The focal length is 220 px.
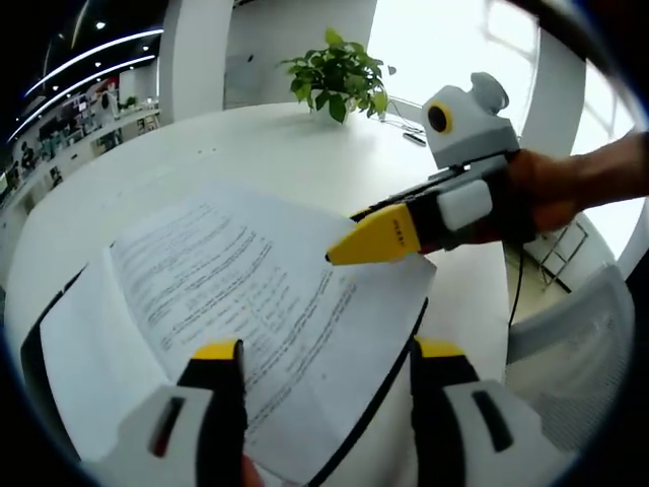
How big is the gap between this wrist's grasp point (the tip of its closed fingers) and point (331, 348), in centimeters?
2.2

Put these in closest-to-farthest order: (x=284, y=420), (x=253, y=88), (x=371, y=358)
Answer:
(x=284, y=420) → (x=371, y=358) → (x=253, y=88)

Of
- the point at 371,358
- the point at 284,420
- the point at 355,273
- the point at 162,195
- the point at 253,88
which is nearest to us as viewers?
the point at 284,420

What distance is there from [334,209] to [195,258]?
0.177 metres

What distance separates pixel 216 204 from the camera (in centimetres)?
23.9

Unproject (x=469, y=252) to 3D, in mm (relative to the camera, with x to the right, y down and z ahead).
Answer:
(202, 12, 257)

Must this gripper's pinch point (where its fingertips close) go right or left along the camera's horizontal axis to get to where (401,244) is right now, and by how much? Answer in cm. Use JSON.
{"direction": "right", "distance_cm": 3.9}

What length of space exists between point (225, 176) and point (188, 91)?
254.4 cm

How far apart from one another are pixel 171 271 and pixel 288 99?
2823 mm

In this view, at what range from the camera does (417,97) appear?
5.553ft

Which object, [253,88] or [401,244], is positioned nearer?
[401,244]

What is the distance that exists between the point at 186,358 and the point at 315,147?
462 millimetres

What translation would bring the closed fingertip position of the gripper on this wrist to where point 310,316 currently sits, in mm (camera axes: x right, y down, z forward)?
(-16, -5, 35)

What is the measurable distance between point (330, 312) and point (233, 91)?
3.586m

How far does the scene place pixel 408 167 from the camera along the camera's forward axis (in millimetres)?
459

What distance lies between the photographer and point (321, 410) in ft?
0.334

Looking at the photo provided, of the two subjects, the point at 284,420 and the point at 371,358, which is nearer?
the point at 284,420

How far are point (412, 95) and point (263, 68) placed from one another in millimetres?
1963

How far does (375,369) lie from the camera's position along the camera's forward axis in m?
0.124

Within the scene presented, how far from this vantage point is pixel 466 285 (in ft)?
0.685

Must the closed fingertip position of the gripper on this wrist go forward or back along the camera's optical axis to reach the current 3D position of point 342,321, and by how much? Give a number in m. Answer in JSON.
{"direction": "forward", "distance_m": 0.035}

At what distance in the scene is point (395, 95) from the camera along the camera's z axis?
70.06 inches

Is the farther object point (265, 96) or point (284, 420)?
point (265, 96)

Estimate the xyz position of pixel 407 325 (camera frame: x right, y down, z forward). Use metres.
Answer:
(0.062, 0.063, 0.150)

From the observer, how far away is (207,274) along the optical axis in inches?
6.38

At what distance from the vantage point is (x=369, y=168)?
404mm

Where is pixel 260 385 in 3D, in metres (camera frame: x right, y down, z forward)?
(-0.042, 0.089, 0.108)
